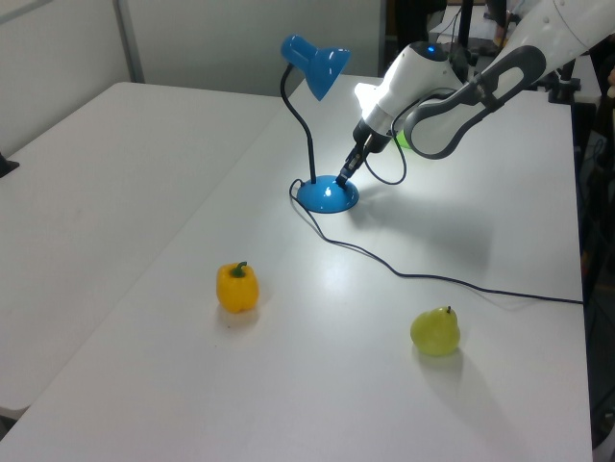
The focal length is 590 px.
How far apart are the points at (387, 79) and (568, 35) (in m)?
0.315
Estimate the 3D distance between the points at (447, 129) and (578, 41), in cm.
23.6
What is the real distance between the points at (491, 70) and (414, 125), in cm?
15.3
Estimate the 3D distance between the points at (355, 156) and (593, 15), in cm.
49.4
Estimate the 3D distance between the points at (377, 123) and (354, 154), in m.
0.091
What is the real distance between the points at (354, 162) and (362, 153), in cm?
2.5
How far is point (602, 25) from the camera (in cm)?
88.1
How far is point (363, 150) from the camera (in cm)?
118.7
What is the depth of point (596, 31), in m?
0.889
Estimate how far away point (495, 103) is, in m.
0.958
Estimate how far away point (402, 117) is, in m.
1.117
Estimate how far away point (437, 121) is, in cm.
99.6
